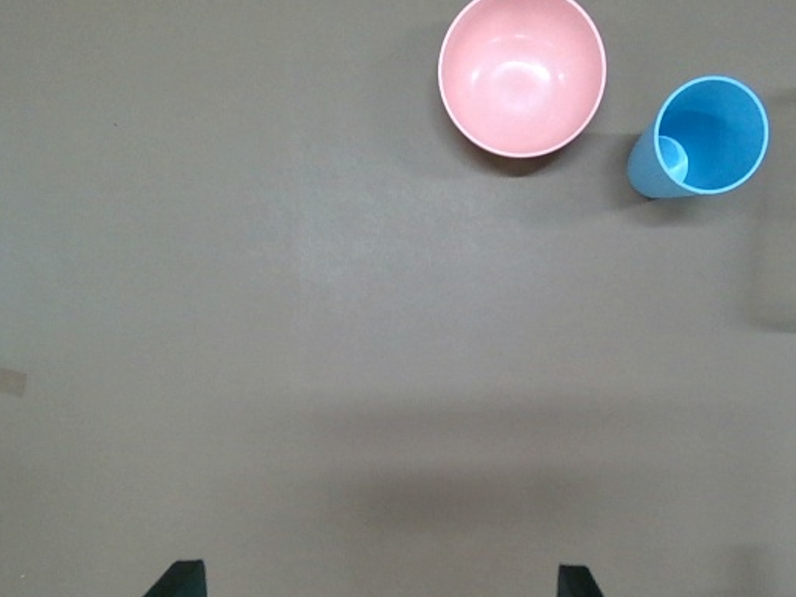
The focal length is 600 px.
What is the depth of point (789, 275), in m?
0.547
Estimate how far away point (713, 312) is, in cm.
55.1
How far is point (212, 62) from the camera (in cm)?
53.4
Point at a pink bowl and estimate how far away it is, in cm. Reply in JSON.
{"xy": [523, 65], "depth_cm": 51.8}
